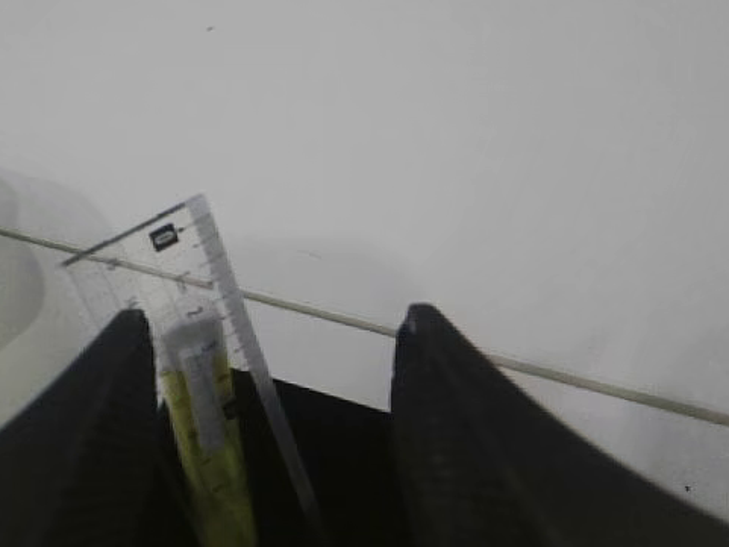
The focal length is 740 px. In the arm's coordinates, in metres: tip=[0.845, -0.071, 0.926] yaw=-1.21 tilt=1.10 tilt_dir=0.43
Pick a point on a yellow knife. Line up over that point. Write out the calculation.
Yellow knife: at (209, 461)
Where the gripper would land: (301, 451)
Gap right in the image ≈ -0.022 m
Gap up in the image ≈ 0.001 m
Image right, in the arm's axes = (cos(yaw), sin(yaw)) = (cos(-1.21), sin(-1.21)) = (0.353, -0.936)
Image up, in the arm's axes = (-sin(yaw), cos(yaw)) = (0.936, 0.353)
Move = gap right × image right + gap up × image up = -0.022 × (0.353, -0.936) + 0.001 × (0.936, 0.353) = (-0.007, 0.021) m
New position = tip + move = (0.845, -0.071) + (-0.007, 0.021) = (0.838, -0.050) m
Length of the move = √((-0.007)² + 0.021²) = 0.022 m
Lined up to begin with (within 0.02 m)? 0.022 ≥ 0.02, so no
